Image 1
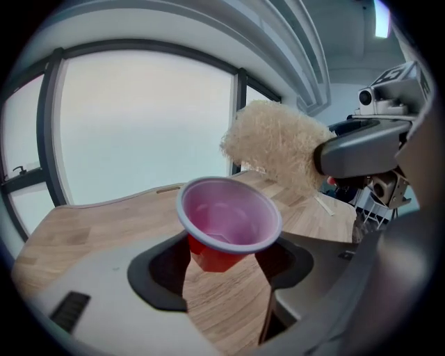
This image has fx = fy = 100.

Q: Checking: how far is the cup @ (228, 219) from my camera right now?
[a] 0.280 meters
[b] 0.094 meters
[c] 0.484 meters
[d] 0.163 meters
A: b
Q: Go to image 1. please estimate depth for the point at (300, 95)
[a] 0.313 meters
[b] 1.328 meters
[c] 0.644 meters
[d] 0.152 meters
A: b
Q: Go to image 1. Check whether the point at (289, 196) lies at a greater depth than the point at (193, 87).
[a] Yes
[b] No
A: b
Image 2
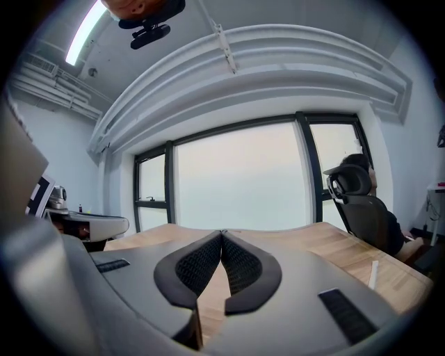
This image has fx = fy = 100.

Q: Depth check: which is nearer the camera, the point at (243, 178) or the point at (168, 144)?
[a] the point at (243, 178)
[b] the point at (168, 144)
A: a
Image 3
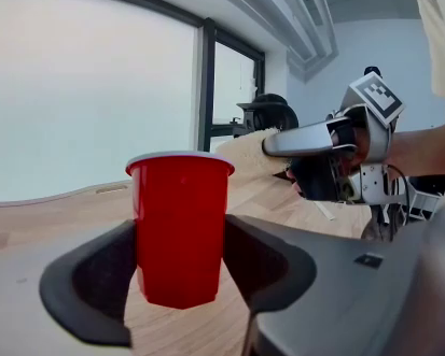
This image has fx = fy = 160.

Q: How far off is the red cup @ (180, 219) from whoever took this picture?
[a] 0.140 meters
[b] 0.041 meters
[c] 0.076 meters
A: c
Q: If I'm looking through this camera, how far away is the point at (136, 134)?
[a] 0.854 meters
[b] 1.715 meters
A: a
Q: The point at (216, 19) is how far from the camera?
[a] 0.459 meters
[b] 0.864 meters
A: b
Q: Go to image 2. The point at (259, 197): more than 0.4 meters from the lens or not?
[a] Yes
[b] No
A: a
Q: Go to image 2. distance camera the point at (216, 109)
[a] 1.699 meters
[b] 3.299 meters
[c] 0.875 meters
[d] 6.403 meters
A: c
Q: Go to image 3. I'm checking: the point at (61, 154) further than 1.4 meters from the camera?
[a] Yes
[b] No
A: b
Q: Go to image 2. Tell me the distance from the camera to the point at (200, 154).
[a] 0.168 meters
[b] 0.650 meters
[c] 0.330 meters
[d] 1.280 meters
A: d
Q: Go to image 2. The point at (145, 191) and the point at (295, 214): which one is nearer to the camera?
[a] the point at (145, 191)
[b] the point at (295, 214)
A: b
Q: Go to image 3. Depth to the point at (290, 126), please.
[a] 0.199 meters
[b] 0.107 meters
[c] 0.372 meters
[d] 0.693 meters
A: d
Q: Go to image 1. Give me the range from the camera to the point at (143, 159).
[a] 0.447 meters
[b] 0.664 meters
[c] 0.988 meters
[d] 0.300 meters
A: b
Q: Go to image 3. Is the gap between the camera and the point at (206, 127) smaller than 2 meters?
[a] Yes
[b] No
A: a
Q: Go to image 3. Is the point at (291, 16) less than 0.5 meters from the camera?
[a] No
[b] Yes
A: a
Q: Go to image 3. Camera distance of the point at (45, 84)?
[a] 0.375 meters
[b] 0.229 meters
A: a
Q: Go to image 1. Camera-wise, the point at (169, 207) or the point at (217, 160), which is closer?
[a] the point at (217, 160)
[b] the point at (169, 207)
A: b
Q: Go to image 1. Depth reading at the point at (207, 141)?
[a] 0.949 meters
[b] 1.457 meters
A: a
